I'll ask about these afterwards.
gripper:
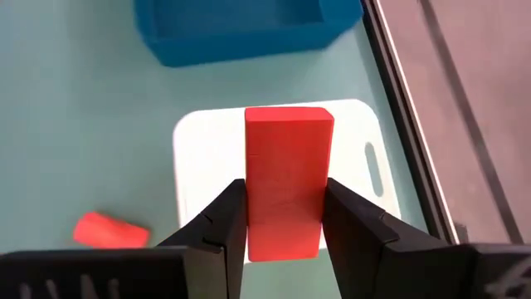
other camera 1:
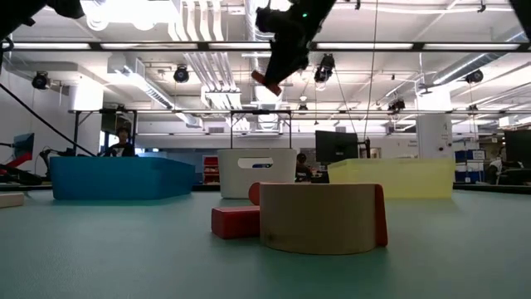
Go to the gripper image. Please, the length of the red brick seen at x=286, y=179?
6.0 cm
